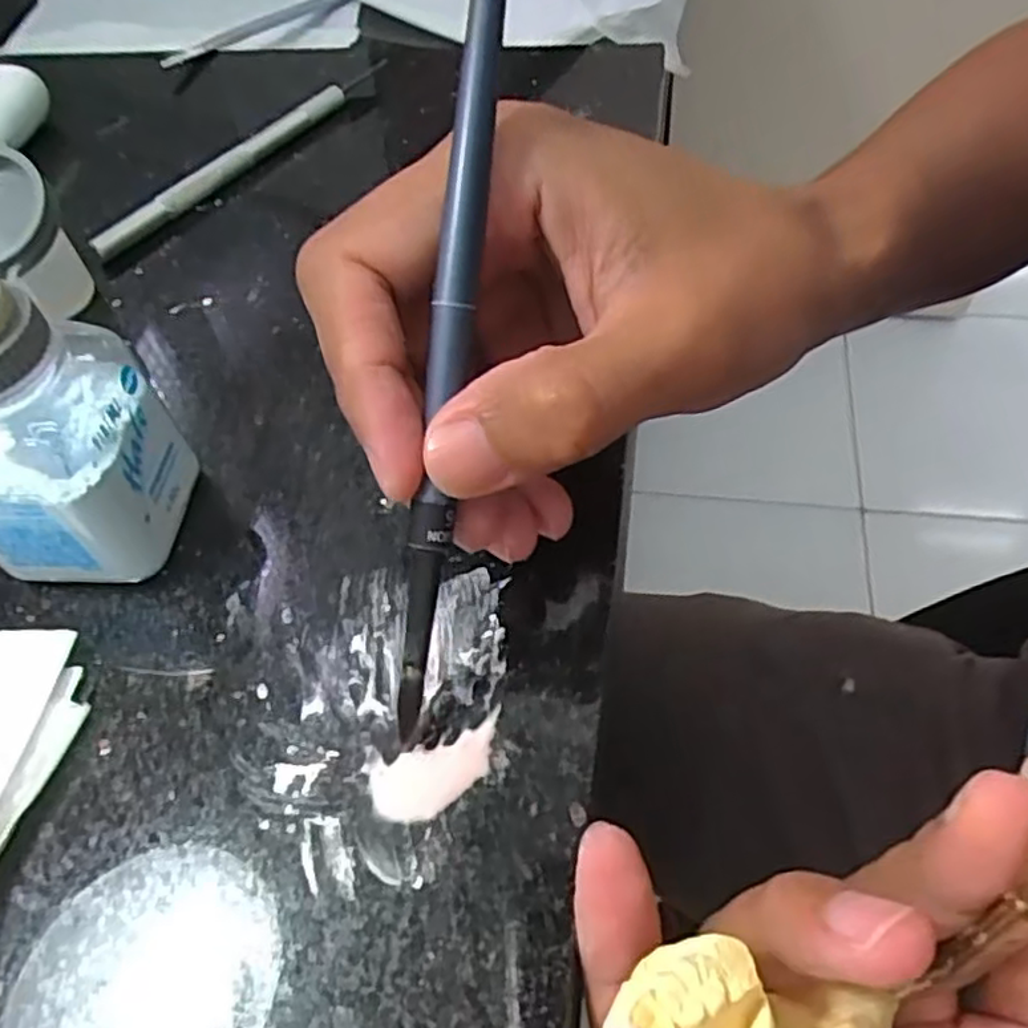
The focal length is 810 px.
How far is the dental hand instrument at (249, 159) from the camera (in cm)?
29.7
